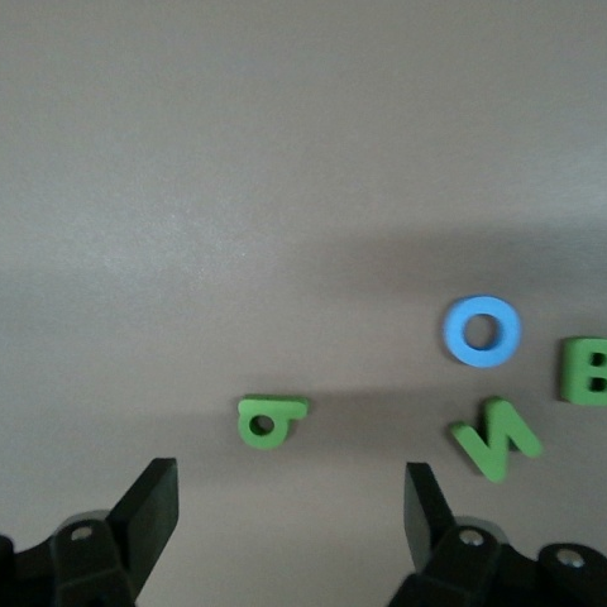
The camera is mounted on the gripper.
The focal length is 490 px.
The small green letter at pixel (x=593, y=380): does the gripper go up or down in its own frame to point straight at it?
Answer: up
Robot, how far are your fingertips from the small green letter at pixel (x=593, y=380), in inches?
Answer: 6.1 inches
